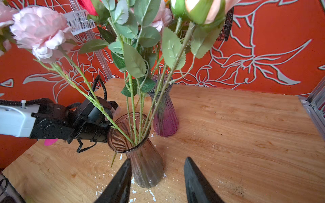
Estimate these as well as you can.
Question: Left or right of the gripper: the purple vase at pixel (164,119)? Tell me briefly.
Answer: right

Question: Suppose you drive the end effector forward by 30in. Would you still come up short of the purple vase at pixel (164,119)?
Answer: No

